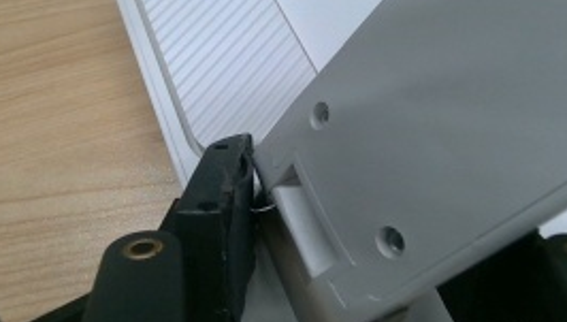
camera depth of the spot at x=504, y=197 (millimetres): 54
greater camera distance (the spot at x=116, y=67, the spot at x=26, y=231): spot at x=116, y=67
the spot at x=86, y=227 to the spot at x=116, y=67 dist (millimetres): 57
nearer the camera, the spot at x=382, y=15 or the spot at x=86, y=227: spot at x=382, y=15
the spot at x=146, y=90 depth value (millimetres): 154
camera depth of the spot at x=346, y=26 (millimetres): 143
